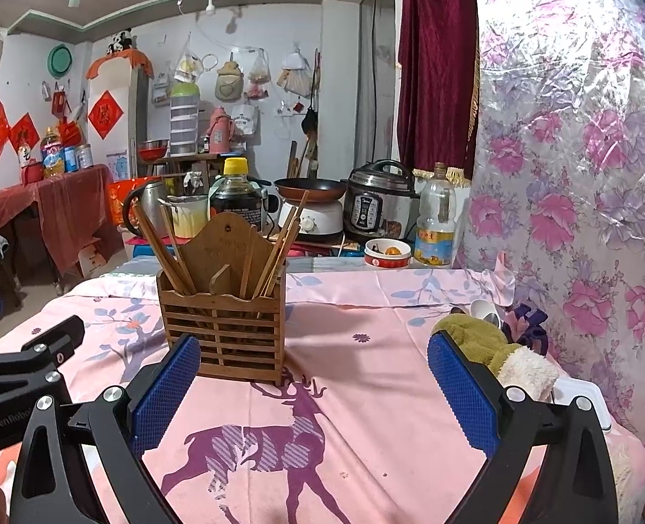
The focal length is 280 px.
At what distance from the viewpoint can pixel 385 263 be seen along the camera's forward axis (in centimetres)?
65.8

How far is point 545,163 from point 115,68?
285.1 centimetres

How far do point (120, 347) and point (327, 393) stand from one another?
305mm

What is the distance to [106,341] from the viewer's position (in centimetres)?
33.2

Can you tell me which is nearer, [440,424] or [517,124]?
[440,424]

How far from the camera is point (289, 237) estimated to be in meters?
0.237

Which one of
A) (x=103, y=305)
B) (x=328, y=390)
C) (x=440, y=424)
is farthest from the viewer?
(x=103, y=305)

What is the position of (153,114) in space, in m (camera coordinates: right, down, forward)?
(-1.559, -1.367, 1.987)

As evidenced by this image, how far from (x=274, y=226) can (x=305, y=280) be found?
457 mm

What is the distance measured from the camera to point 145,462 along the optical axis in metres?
0.174

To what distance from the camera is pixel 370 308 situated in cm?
50.7

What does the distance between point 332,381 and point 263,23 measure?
8.989ft

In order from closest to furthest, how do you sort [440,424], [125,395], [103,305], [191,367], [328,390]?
[125,395] → [191,367] → [440,424] → [328,390] → [103,305]

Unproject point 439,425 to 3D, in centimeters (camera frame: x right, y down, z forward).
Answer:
(12.8, 17.7, 24.6)

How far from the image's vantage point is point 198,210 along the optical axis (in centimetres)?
93.6

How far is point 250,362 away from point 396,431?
187mm

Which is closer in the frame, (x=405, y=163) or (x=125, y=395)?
(x=125, y=395)

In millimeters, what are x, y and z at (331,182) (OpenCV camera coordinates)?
(34, -296, 1016)

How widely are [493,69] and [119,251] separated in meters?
2.602

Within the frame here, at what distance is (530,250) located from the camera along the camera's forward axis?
1.540ft

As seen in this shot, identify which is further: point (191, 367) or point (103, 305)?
point (103, 305)

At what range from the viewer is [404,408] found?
0.911 feet

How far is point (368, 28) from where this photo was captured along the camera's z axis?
174.4cm
